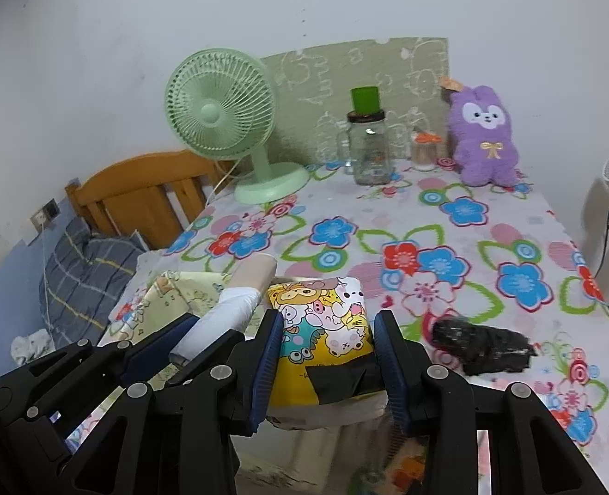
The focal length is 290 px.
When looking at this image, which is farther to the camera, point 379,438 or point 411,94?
point 411,94

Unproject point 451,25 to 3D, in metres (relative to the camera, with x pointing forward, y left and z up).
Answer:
(0.393, -0.290, 0.462)

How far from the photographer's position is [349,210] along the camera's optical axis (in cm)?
48.0

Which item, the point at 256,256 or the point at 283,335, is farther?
the point at 256,256

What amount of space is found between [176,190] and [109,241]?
412 millimetres

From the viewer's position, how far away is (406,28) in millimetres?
432

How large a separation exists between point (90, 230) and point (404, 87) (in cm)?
136.3

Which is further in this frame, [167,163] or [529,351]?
[167,163]

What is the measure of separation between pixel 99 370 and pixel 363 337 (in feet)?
0.408

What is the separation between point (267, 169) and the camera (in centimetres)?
60.5

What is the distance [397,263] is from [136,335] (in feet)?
1.045

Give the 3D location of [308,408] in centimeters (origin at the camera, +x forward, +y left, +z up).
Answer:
(10.4, -0.1, -6.6)

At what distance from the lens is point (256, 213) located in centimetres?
55.0

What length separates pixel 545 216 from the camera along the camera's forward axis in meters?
0.348

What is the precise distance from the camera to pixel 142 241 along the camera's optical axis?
0.975 meters

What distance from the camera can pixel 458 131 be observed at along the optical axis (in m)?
0.460

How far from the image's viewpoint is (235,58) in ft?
1.234

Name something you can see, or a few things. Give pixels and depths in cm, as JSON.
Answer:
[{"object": "glossy cartoon-printed packet", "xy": [326, 322], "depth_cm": 12.6}]
